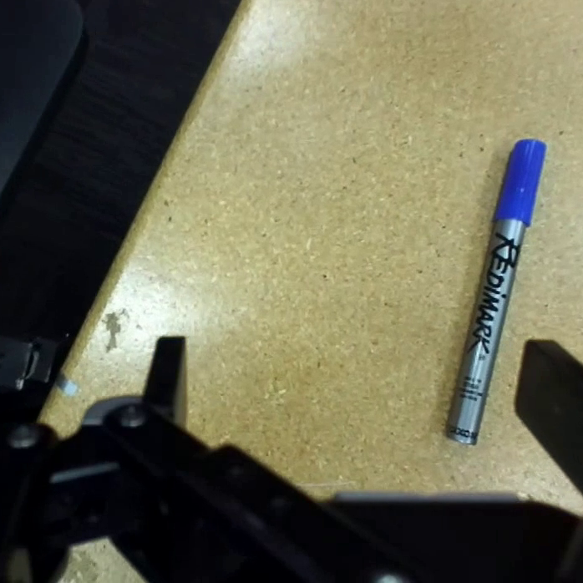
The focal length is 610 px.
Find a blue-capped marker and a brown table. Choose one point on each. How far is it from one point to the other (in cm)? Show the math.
Blue-capped marker: pixel (495, 293), depth: about 32.0 cm
Brown table: pixel (292, 207), depth: about 33.5 cm
Offset in the image plane: about 11.5 cm
Depth offset = 33.5 - 32.0 = 1.5 cm
Straight-line distance = sqrt(offset in the image plane^2 + depth offset^2) = sqrt(11.5^2 + 1.5^2) = 11.6 cm
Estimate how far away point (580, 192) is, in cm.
34.4
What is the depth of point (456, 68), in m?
0.349
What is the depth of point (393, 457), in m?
0.323
